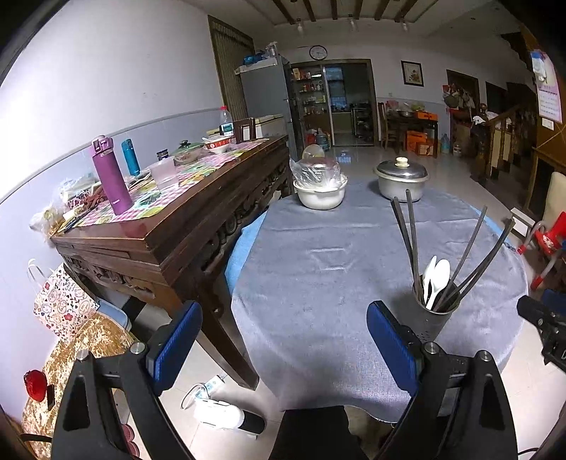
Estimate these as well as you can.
Q1. Please report the distance between the lens and the holder @ (433, 315). Measure in centimeters. Digits only.
A1. 22.3

Q2. How far does the camera sit from point (151, 194) (centimeters)? Digits only.
A2. 52.0

Q3. Camera distance of the carved wooden sideboard @ (170, 226) (centimeters)? Digits only.
A3. 36.3

